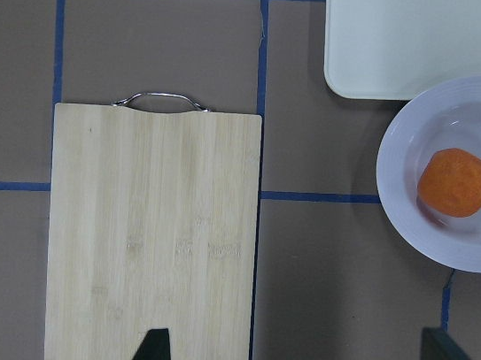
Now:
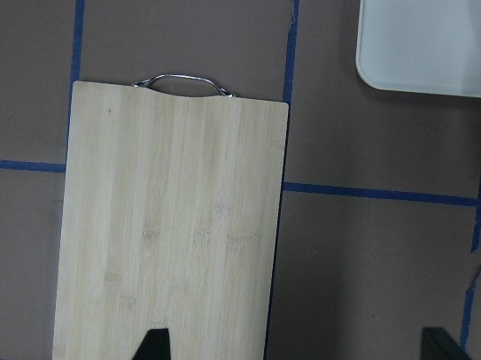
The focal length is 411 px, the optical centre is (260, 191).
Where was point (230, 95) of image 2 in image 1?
[206, 109]
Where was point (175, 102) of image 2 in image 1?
[153, 118]
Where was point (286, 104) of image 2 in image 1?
[259, 116]
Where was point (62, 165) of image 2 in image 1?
[47, 184]
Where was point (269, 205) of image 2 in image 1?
[247, 214]
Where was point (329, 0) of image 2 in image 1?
[296, 16]
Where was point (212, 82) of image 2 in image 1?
[188, 99]
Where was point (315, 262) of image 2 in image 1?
[295, 267]
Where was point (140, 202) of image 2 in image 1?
[123, 217]
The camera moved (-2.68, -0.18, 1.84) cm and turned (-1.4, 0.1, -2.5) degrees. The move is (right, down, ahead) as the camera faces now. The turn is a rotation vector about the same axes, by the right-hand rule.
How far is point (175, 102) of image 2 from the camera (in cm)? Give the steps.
Same point in image 1: (153, 118)
Lens distortion: small
Without the rotation = (153, 118) rotated by (1.4, -0.1, 2.5) degrees = (155, 103)
Parallax in x = 155 − 175 = -20 px
Pixels from centre = 155 − 260 = -105 px
Depth = (focal length × move right − pixels from centre × move ahead) / parallax = (411 × (-2.68) − (-105) × 1.84) / (-20) = (-1101.48 − (-193.2)) / (-20) = -908.28 / (-20) = 45.4 cm
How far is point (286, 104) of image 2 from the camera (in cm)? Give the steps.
Same point in image 1: (259, 116)
Lens distortion: small
Without the rotation = (259, 116) rotated by (1.4, -0.1, 2.5) degrees = (262, 106)
Parallax in x = 262 − 286 = -24 px
Pixels from centre = 262 − 260 = 2 px
Depth = (focal length × move right − pixels from centre × move ahead) / parallax = (411 × (-2.68) − 2 × 1.84) / (-24) = (-1101.48 − 3.68) / (-24) = -1105.16 / (-24) = 46.0 cm
